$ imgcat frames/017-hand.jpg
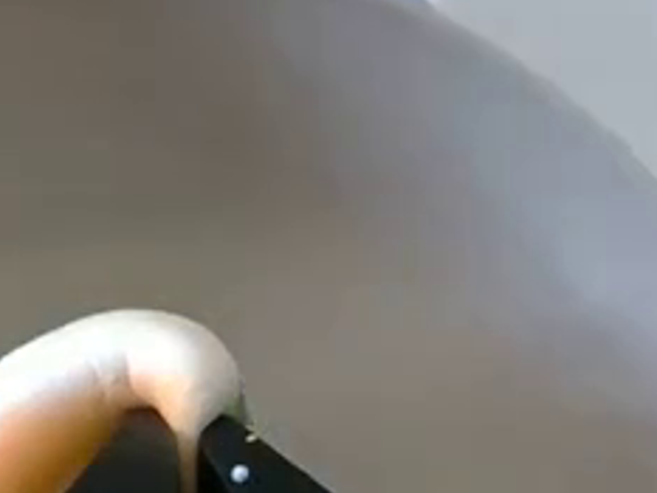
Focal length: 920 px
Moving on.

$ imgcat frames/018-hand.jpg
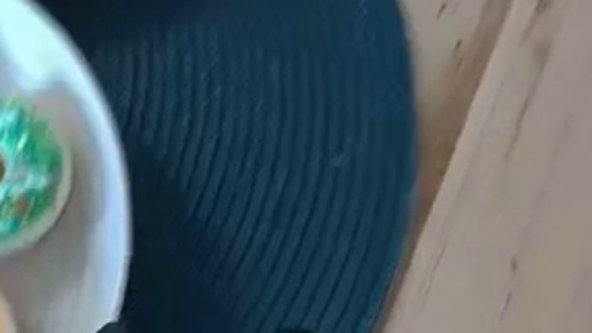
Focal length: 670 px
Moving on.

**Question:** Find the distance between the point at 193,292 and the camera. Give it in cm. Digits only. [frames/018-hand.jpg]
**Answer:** 21

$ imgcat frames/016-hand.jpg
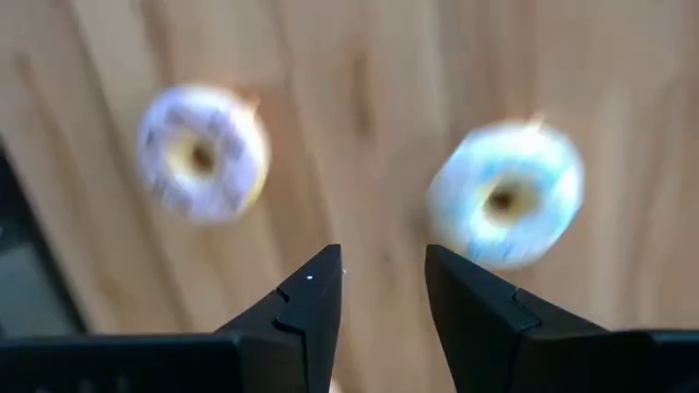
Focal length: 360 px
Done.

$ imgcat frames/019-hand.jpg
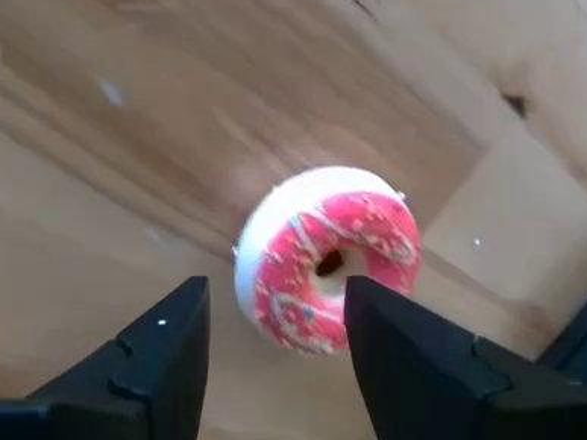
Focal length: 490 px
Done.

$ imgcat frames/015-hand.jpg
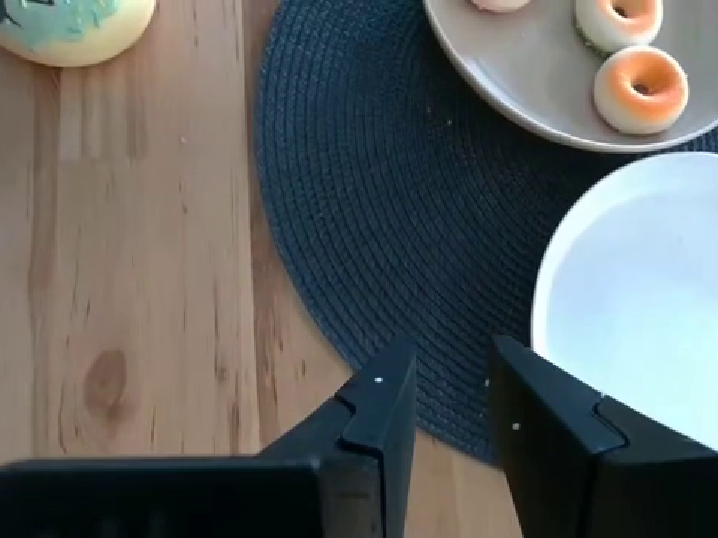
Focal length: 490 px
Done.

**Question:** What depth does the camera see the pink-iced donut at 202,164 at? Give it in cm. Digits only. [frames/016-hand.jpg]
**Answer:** 22

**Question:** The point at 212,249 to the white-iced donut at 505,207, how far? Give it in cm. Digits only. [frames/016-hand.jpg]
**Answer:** 21

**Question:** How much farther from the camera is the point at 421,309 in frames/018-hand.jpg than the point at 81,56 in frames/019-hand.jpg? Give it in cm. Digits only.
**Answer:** 13

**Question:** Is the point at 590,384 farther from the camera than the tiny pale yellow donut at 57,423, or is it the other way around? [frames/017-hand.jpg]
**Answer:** point at 590,384

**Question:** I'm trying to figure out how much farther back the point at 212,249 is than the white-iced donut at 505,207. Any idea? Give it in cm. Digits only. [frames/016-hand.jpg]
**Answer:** 6

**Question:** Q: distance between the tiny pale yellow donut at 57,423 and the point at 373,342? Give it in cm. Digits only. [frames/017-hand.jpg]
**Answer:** 6

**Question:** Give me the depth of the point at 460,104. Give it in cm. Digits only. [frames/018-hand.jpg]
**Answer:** 25

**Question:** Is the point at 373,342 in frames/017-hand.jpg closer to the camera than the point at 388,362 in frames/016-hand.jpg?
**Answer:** yes

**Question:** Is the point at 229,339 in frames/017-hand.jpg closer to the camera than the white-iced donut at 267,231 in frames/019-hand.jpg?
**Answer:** no

